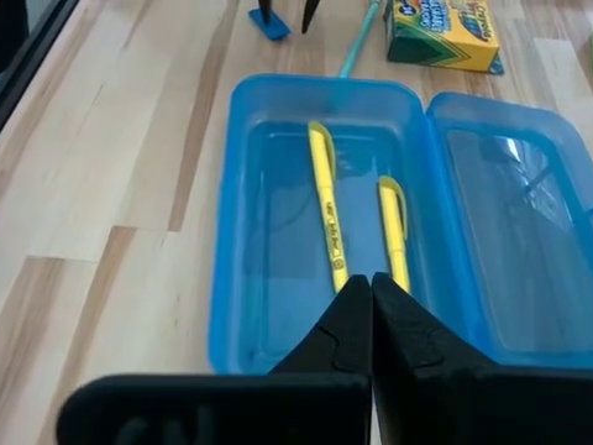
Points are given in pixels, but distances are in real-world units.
distance from the spot at pixel x=519, y=73 to the spot at pixel x=379, y=195 is roughly 9 inches
The spot at pixel x=167, y=283 appears at a camera distance of 10 inches.
The distance between the lens and the spot at pixel x=379, y=195 is 12 inches.
Of the two, the spot at pixel x=556, y=324 and the spot at pixel x=473, y=35, the one nearest the camera is the spot at pixel x=556, y=324.
Out of the spot at pixel x=542, y=173 and the spot at pixel x=5, y=278, the one further from the camera is the spot at pixel x=542, y=173.
The spot at pixel x=519, y=73 has a depth from the camera of 15 inches.
